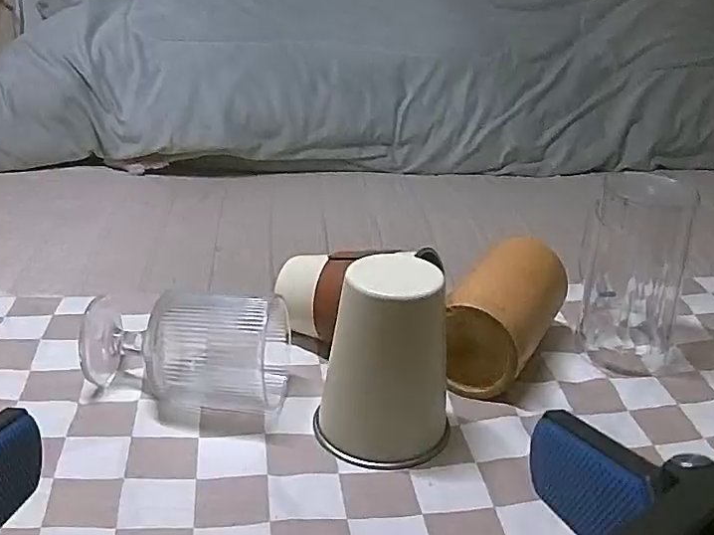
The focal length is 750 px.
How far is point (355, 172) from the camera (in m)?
1.122
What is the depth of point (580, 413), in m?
0.439
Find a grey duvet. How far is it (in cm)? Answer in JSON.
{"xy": [378, 53], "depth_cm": 112.4}
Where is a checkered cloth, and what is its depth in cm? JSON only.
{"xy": [146, 515], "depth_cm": 36.1}
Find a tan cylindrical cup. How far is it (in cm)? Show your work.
Pixel: (384, 403)
Endpoints: (381, 254), (381, 467)
Span in pixels = 467 - 254 = 213 px
Physical span: about 12.0 cm
Distance = focal length * physical span / span in pixels = 750 * 12.0 / 213 = 42.3 cm
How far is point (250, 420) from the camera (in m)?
0.440
